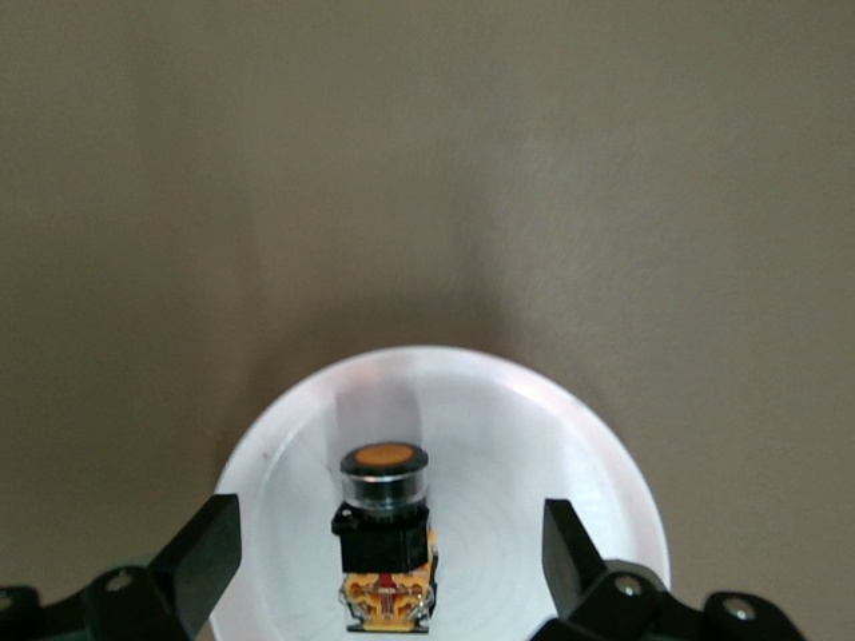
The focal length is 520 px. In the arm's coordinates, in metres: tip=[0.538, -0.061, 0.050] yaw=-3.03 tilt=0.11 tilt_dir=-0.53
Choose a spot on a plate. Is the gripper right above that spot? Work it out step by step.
Plate: pixel (512, 441)
Where the gripper would land: (403, 491)
Offset right in the image: about 0.040 m
Offset up in the image: about 0.010 m
Image right, in the arm's axes = (cos(yaw), sin(yaw)) = (cos(-3.03), sin(-3.03)) = (-0.994, -0.111)
Image up, in the arm's axes = (-sin(yaw), cos(yaw)) = (0.111, -0.994)
Move = offset right * image right + offset up * image up = 0.040 * (-0.994, -0.111) + 0.010 * (0.111, -0.994) = (-0.039, -0.014) m
New position = tip + move = (0.538, -0.061) + (-0.039, -0.014) = (0.499, -0.075) m
Distance to move = sqrt((-0.039)^2 + (-0.014)^2) = 0.041 m
Lined up (within 0.02 m)? 0.041 >= 0.02, so no
